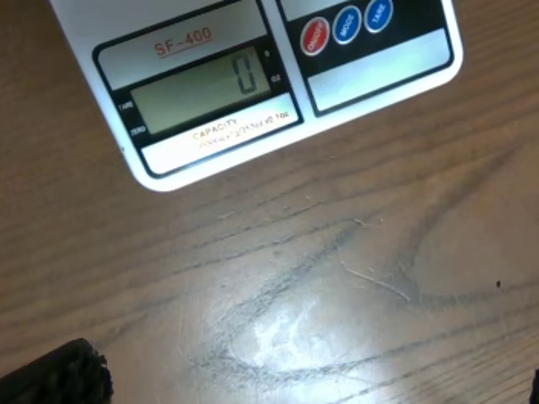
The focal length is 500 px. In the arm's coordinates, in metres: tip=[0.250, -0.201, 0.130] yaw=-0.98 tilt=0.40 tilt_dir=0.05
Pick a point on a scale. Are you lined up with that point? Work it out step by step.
Scale: at (248, 45)
Going straight down, the gripper lands at: (259, 240)
Gap right in the image ≈ -0.006 m
Gap up in the image ≈ 0.083 m
Image right, in the arm's axes = (cos(yaw), sin(yaw)) = (cos(-0.98), sin(-0.98)) = (0.557, -0.830)
Image up, in the arm's axes = (-sin(yaw), cos(yaw)) = (0.830, 0.557)
Move = gap right × image right + gap up × image up = -0.006 × (0.557, -0.830) + 0.083 × (0.830, 0.557) = (0.066, 0.051) m
Goal = tip + move = (0.250, -0.201) + (0.066, 0.051) = (0.316, -0.150) m
Length of the move = √(0.066² + 0.051²) = 0.083 m
Lined up (within 0.02 m)? 0.083 ≥ 0.02, so no
